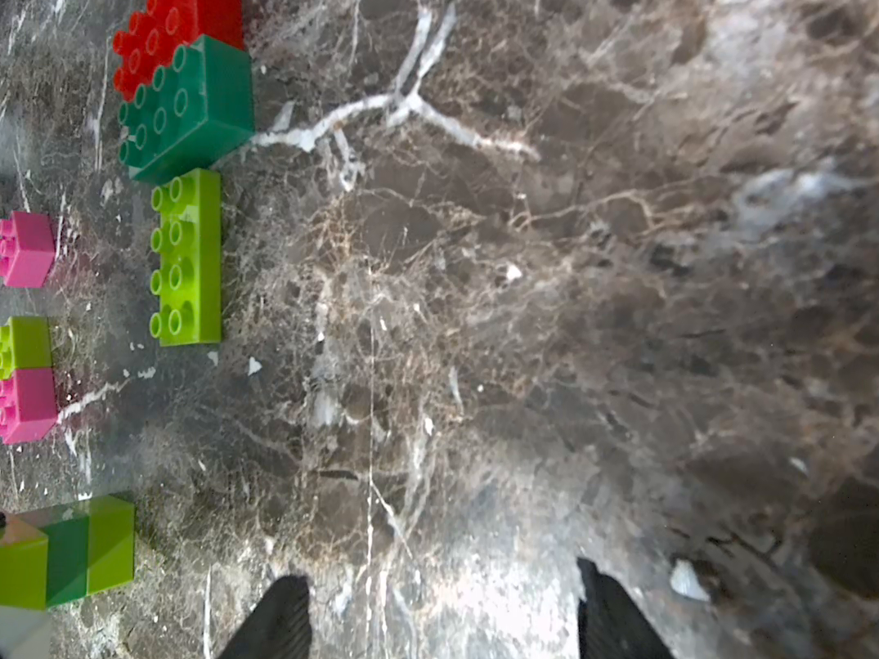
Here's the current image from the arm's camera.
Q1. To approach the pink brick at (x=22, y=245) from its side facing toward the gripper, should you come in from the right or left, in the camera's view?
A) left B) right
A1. B) right

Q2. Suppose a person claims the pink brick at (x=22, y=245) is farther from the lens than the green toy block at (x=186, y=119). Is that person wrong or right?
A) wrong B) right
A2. B) right

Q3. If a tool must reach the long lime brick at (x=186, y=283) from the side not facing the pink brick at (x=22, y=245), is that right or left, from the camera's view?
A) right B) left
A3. A) right

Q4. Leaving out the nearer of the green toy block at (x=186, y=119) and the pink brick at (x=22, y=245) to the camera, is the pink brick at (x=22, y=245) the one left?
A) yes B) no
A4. A) yes

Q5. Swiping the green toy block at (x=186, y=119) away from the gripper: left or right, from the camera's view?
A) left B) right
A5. A) left

